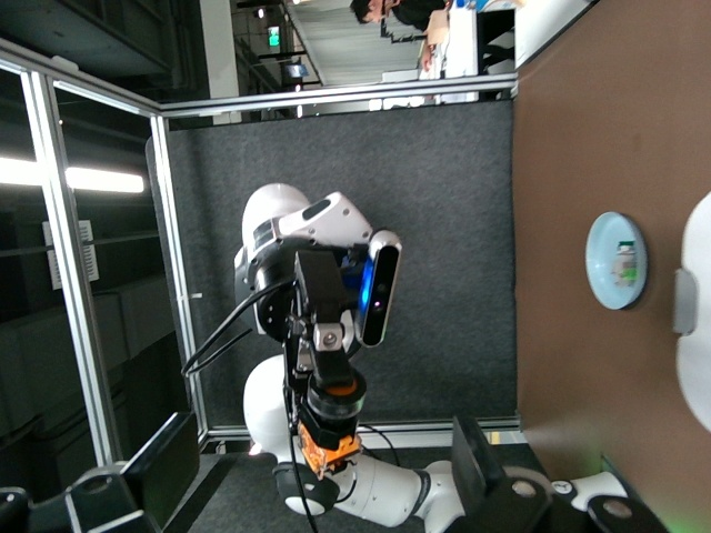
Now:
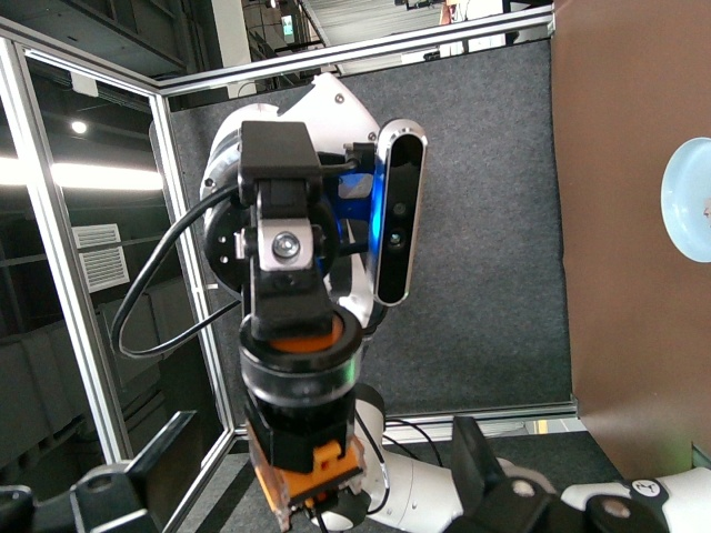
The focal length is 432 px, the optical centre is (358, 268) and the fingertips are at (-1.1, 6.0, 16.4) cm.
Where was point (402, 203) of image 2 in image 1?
[383, 284]
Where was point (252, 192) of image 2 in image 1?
[312, 308]
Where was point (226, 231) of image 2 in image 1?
[273, 304]
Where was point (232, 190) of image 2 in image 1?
[282, 284]
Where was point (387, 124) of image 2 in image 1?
[376, 233]
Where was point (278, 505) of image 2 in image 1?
[318, 466]
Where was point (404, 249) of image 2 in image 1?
[383, 311]
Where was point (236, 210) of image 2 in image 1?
[281, 293]
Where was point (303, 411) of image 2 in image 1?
[337, 421]
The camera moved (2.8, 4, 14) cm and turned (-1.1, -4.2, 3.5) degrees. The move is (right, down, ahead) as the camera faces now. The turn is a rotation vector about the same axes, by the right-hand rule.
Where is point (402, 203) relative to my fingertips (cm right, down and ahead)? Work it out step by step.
Same point in image 1: (383, 284)
Lens distortion: small
Without the rotation = (383, 284) rotated by (1.1, 4.2, -3.5) degrees = (416, 273)
Parallax in y = 273 - 203 = 70 px
Pixels from centre = 273 - 268 = 5 px
Depth = (focal length * move down - pixels from centre * move ahead) / parallax = (432 * 4 - 5 * 14) / 70 = (1728 - 70) / 70 = 1658 / 70 = 23.7 cm
Right of the camera = (x - centre x) * depth / focal length = (402 - 358) * 23.7 / 432 = 2.4 cm
Down from the camera = (y - centre y) * depth / focal length = (203 - 268) * 23.7 / 432 = -3.6 cm
Offset = (right, down, depth) - fingertips = (2.4, -3.6, 23.7) - (-1.1, 6.0, 16.4) = (3.5, -9.6, 7.3) cm
Between the fingers? no
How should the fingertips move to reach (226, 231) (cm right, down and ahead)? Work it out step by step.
Same point in image 1: (273, 304)
Lens distortion: small
Without the rotation = (273, 304) rotated by (1.1, 4.2, -3.5) degrees = (308, 299)
Parallax in x = 308 - 226 = 82 px
Pixels from centre = 308 - 358 = -50 px
Depth = (focal length * move right - pixels from centre * move ahead) / parallax = (432 * 2.8 - (-50) * 14) / 82 = (1209.6 - (-700)) / 82 = 1909.6 / 82 = 23.3 cm
Right of the camera = (x - centre x) * depth / focal length = (226 - 358) * 23.3 / 432 = -7.1 cm
Down from the camera = (y - centre y) * depth / focal length = (231 - 268) * 23.3 / 432 = -2.0 cm
Offset = (right, down, depth) - fingertips = (-7.1, -2.0, 23.3) - (-1.1, 6.0, 16.4) = (-6.0, -8.0, 6.9) cm
Between the fingers? no
